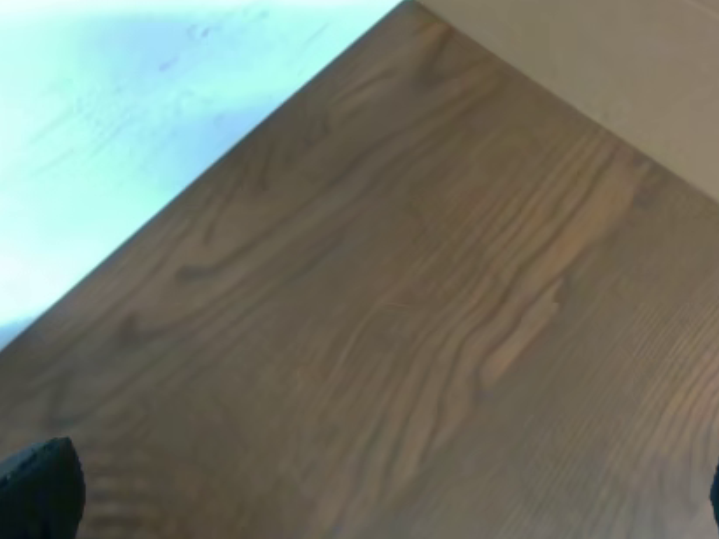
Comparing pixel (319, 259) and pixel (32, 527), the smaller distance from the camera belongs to pixel (32, 527).
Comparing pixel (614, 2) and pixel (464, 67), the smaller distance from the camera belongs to pixel (614, 2).
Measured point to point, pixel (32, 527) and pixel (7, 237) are 46.1 centimeters apart.
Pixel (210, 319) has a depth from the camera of 53.2 centimeters.
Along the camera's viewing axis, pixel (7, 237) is 47.8 centimeters out.
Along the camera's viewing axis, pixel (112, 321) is 54.6 centimeters out.
